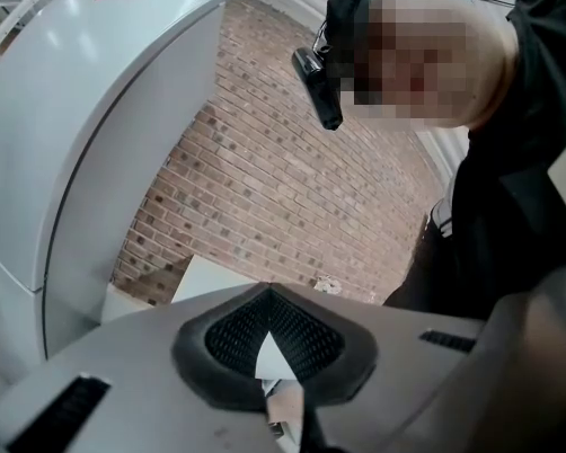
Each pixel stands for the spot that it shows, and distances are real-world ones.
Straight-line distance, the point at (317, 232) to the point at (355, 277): 532 millimeters.
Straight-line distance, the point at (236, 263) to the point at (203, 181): 458 millimeters.
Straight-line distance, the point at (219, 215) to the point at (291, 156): 520 millimeters.
